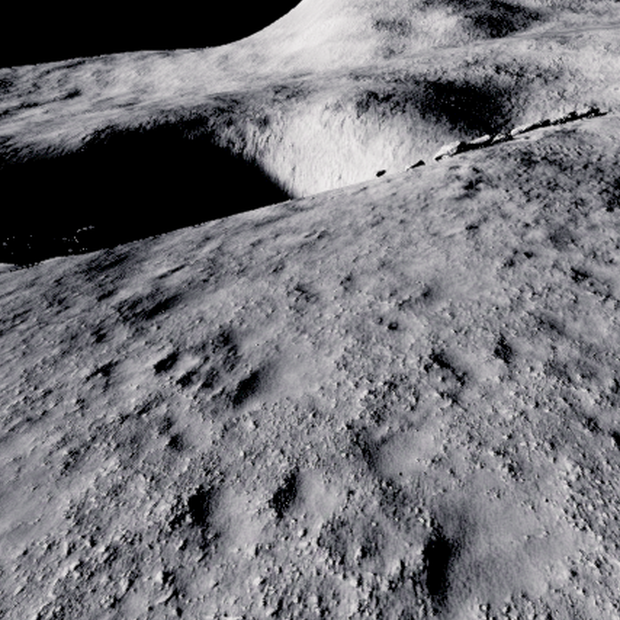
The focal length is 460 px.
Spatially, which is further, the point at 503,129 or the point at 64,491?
the point at 503,129

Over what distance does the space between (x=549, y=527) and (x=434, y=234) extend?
886 cm

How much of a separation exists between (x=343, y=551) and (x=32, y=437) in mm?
5200

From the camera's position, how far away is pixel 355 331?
8.40 metres

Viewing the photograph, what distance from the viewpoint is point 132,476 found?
19.9ft

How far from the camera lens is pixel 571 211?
39.6 ft

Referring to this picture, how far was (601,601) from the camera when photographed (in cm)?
359

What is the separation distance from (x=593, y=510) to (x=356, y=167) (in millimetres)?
79450

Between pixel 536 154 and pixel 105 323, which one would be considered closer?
pixel 105 323

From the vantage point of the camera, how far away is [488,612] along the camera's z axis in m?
3.71

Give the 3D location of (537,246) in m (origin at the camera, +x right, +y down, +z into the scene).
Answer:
(5.26, -1.44, 10.45)

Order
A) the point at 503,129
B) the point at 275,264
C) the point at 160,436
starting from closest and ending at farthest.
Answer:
the point at 160,436 → the point at 275,264 → the point at 503,129

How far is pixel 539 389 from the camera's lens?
20.2ft

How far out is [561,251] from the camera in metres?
9.99

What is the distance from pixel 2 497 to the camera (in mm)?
6158

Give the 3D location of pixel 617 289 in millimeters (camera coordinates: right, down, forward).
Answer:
(5731, -375, 8196)

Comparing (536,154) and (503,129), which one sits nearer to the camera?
(536,154)

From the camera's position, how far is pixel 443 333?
787cm

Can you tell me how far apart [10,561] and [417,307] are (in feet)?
23.2

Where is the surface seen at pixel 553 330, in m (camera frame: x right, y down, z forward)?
(4.08, 0.34, 7.39)

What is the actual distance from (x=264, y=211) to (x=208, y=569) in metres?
14.0

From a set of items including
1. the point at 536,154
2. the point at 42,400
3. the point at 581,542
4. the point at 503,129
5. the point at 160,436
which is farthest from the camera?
the point at 503,129

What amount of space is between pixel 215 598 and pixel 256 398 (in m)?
3.13
